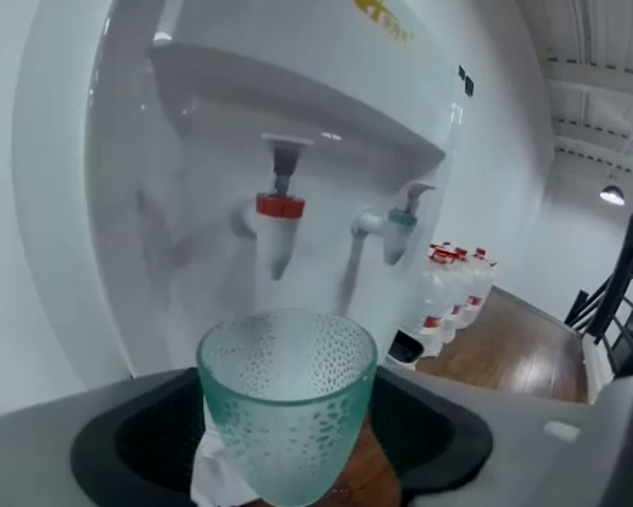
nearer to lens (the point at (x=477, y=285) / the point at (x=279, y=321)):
the point at (x=279, y=321)
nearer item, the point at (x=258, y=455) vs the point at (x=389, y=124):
the point at (x=258, y=455)
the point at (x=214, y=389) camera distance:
5.9 centimeters
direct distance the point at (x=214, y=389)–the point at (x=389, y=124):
20.9 centimeters
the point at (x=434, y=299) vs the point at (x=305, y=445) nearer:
the point at (x=305, y=445)
